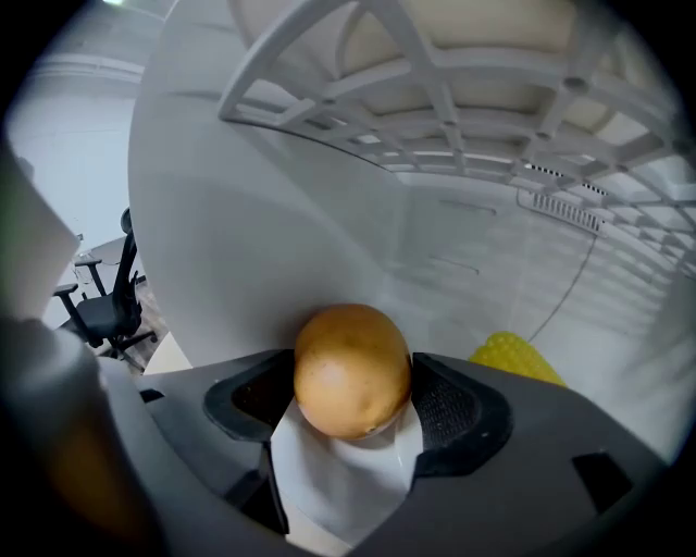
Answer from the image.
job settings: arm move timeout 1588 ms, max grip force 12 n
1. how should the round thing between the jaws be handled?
hold it gently but firmly so it doesn't get bruised or roll out of the grip.
2. From the viewpoint of this shot, is point (442, 232) under 81 mm away? (Y/N)
N.
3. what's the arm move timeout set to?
the arm move timeout is 1588 ms.
4. Work out whether point (412, 229) or the round orange-brown fruit near (352, 369) is the more distant one.
point (412, 229)
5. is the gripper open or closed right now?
it's partly open, with its jaws closed around a round object.
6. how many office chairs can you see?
just one
7. i need the depth for point (421, 269)
Report lengths in millimetres. Digits only.
171
